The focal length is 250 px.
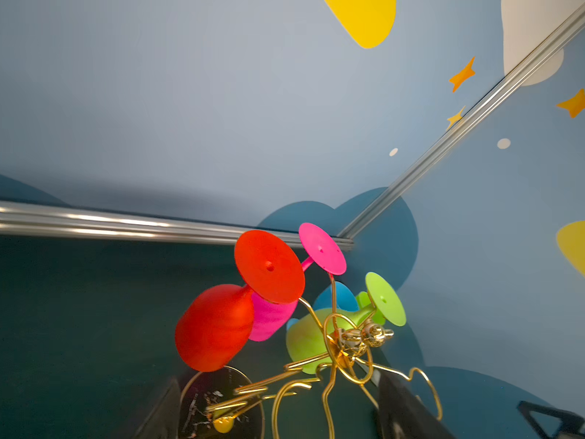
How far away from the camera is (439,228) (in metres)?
0.773

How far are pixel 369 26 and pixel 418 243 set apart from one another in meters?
0.600

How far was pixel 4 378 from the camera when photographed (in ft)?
0.839

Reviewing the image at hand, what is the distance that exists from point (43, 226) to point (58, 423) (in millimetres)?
239

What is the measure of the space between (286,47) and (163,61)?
0.167m

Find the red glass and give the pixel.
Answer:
[214, 326]

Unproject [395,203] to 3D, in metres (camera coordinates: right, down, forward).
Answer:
(0.344, -0.042, 0.865)

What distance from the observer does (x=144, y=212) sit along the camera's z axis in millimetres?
457

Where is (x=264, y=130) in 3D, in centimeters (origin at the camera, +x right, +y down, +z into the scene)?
(-5.3, -14.5, 45.4)

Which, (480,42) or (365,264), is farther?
(365,264)

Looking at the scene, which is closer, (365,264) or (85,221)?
(85,221)

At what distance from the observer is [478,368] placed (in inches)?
26.50

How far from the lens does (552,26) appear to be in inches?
24.43

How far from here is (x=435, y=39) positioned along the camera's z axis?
488mm

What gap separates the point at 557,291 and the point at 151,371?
877 millimetres

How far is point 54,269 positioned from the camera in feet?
1.174

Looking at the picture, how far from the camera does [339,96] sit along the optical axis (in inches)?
18.93

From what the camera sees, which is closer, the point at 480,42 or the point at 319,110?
the point at 319,110
